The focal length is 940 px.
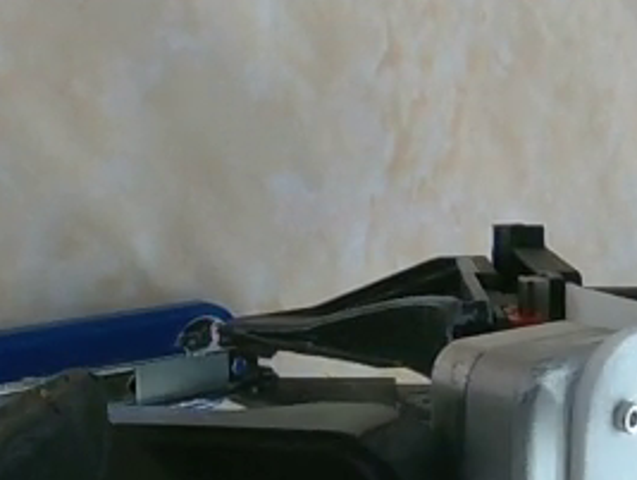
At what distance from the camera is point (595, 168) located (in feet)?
1.862

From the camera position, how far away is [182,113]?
12.91 inches

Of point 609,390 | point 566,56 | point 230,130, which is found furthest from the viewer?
point 566,56

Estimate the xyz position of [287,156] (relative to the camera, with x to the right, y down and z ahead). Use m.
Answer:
(-0.012, -0.032, 0.366)

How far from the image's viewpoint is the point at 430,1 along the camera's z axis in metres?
0.446

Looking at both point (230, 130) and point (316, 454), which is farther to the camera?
point (230, 130)

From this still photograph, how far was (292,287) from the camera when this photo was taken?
0.363 m

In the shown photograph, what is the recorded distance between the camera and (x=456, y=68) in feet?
1.503

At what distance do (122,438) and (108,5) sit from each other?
181 millimetres

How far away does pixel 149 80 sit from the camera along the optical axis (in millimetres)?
318

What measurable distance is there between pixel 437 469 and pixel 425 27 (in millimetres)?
312

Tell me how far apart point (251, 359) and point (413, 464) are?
6.01 inches

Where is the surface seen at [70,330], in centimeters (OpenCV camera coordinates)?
(-7.3, 2.7, 27.7)

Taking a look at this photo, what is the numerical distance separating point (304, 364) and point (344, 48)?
0.435ft

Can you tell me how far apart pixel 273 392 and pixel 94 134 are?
0.326 feet

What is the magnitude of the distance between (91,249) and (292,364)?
0.354ft

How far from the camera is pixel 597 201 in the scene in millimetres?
568

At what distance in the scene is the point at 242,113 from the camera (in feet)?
1.147

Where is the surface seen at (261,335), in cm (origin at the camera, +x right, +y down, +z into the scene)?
(-1.7, 2.9, 28.7)

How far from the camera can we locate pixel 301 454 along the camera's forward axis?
15.8cm

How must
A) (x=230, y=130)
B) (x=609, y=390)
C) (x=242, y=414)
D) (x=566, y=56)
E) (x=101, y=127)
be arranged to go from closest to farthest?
(x=609, y=390) → (x=242, y=414) → (x=101, y=127) → (x=230, y=130) → (x=566, y=56)

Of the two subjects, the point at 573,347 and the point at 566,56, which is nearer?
the point at 573,347
